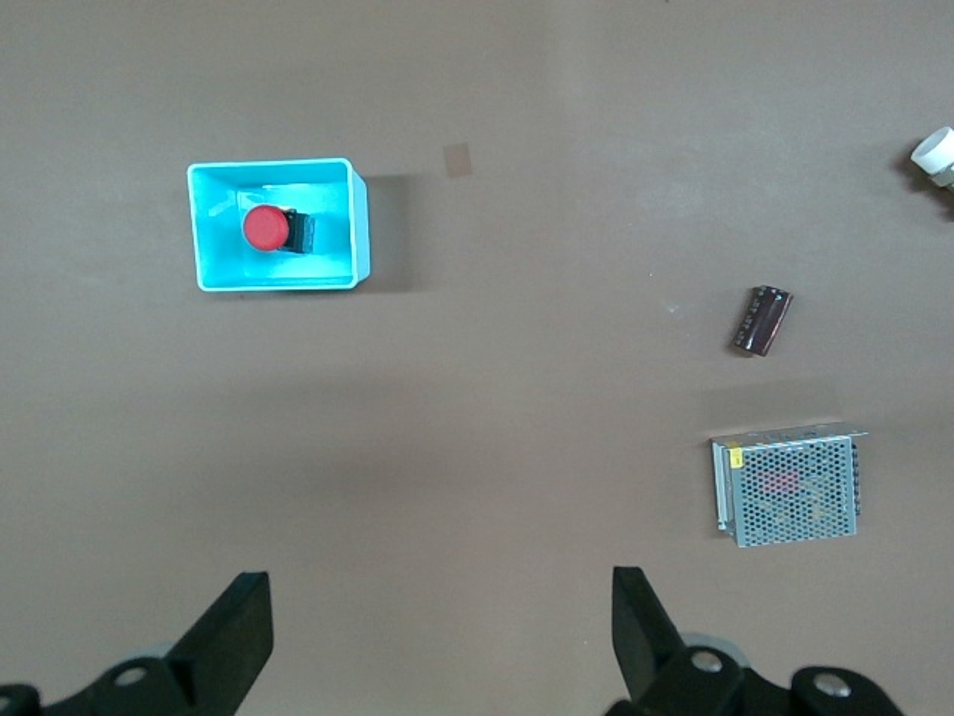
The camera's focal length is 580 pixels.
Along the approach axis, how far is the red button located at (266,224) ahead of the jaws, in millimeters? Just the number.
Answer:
331
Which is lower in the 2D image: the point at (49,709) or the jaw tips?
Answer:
the point at (49,709)
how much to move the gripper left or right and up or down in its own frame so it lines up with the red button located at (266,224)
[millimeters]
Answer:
170 to the left, 151 up
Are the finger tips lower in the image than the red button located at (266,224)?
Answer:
yes
